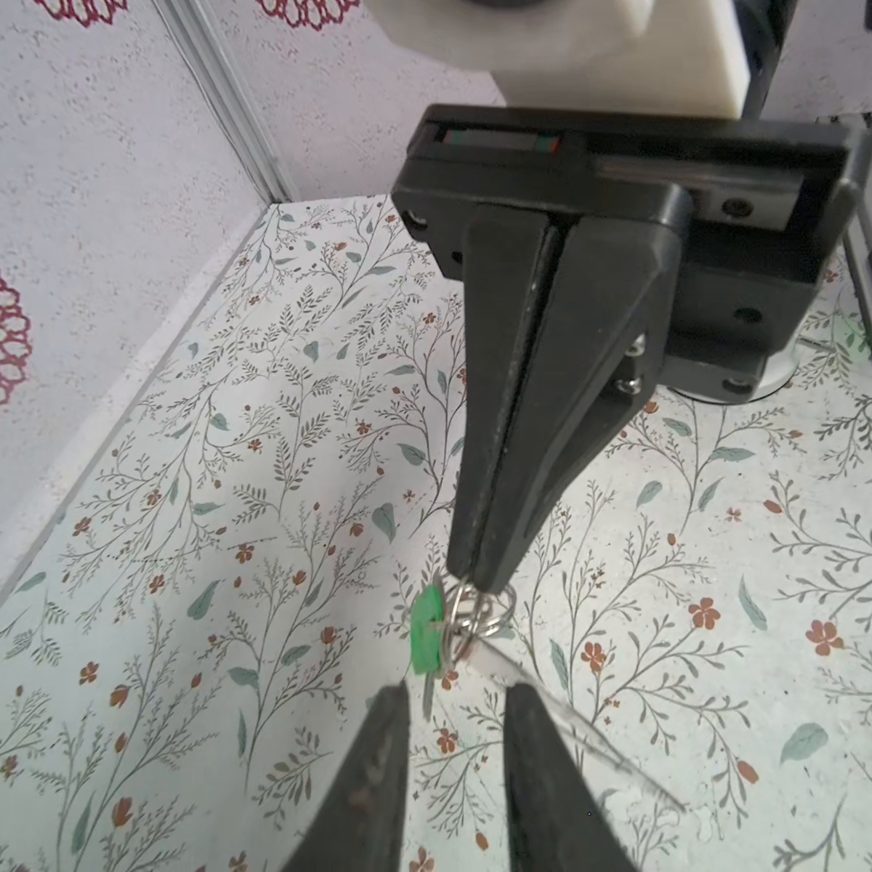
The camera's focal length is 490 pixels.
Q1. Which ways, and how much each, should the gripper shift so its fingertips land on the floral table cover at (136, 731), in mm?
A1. left by 225 millimetres, down by 251 millimetres, forward by 165 millimetres

